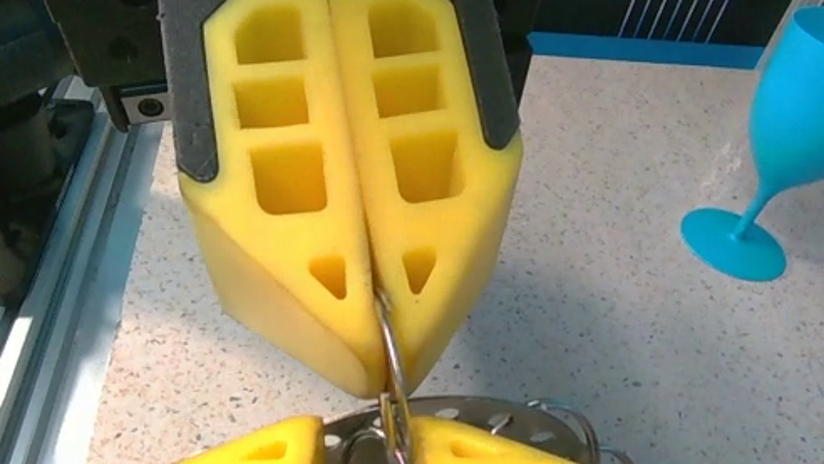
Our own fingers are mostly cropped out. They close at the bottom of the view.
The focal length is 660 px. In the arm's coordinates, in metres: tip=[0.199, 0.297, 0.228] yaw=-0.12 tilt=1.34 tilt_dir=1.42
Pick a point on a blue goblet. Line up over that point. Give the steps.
Blue goblet: pixel (821, 99)
Spot straight below the gripper: (367, 449)
Offset right in the picture ≈ 0.270 m
Offset up in the picture ≈ 0.271 m
Picture right, in the arm's axes = (cos(yaw), sin(yaw)) = (cos(-0.12), sin(-0.12)) = (0.993, -0.120)
Picture up, in the arm's axes = (-sin(yaw), cos(yaw)) = (0.120, 0.993)
Move = offset right * picture right + offset up * picture up = 0.270 * (0.993, -0.120) + 0.271 * (0.120, 0.993) = (0.301, 0.237) m
New position = tip + move = (0.199, 0.297) + (0.301, 0.237) = (0.500, 0.534) m
Length of the move = sqrt(0.301^2 + 0.237^2) = 0.383 m
Lined up already (within 0.02 m)? 0.383 >= 0.02, so no
